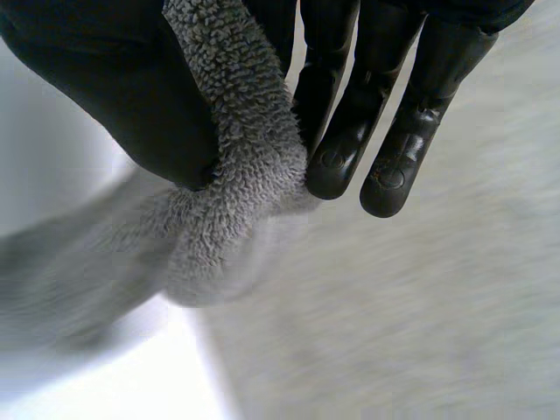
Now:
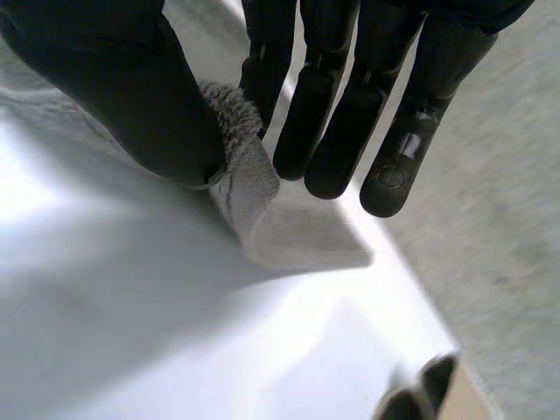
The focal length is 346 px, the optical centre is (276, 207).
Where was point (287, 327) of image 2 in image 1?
out of view
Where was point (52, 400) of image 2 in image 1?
out of view
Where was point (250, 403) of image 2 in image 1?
out of view
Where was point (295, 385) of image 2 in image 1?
out of view
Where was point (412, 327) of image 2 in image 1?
out of view
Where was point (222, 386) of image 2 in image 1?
out of view
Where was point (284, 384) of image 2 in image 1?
out of view
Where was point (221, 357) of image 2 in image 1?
out of view
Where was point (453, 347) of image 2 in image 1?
out of view
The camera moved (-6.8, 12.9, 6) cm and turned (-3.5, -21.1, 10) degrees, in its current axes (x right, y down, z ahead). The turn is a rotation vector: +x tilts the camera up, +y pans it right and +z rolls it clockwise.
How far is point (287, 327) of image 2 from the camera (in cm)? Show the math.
Same point in image 1: out of view, so can't triangulate
Estimated depth ≈ 24.6 cm
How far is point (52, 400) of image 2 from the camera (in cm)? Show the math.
Same point in image 1: out of view, so can't triangulate
Estimated depth ≈ 12.6 cm
